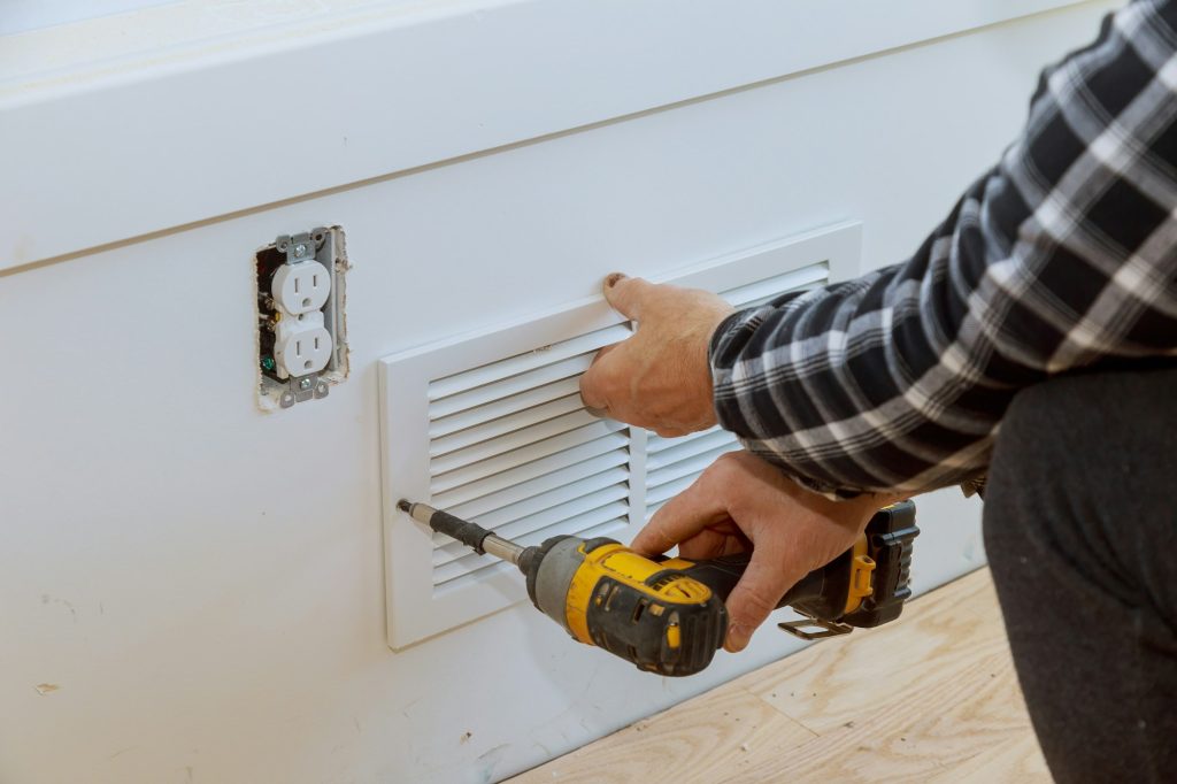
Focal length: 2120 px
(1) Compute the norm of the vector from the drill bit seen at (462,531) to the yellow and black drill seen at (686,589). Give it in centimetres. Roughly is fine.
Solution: 16 centimetres
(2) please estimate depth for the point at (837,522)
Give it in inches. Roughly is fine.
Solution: 46 inches
